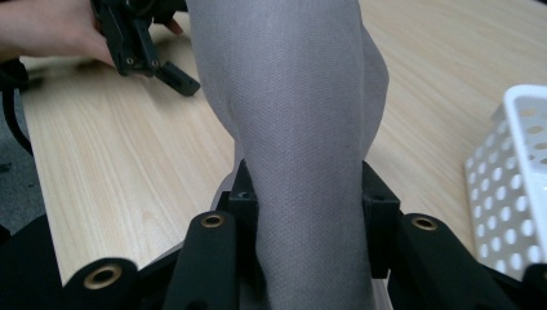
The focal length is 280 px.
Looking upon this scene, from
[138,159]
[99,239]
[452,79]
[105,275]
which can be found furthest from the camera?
[452,79]

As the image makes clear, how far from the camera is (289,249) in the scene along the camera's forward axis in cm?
7.2

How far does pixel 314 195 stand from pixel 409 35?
336mm

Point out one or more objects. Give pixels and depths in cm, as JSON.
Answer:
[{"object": "grey cloth", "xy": [303, 129], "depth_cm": 7.6}]

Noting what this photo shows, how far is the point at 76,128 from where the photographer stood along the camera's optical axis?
278 mm

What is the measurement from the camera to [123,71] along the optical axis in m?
0.256

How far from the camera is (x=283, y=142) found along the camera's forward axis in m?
0.076

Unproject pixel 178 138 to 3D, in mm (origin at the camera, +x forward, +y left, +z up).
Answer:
(267, 90, 15)

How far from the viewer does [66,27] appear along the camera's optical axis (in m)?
0.271

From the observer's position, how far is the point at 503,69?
11.61 inches

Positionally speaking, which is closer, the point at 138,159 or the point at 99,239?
the point at 99,239

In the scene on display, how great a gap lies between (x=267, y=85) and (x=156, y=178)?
198mm

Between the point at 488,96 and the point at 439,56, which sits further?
the point at 439,56

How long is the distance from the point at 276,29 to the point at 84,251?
0.735 ft

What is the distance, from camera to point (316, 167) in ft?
0.246

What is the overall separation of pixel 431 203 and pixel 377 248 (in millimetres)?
171

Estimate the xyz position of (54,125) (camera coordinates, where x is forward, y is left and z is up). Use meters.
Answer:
(0.282, 0.221, 0.029)

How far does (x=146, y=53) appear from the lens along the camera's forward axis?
0.257 metres
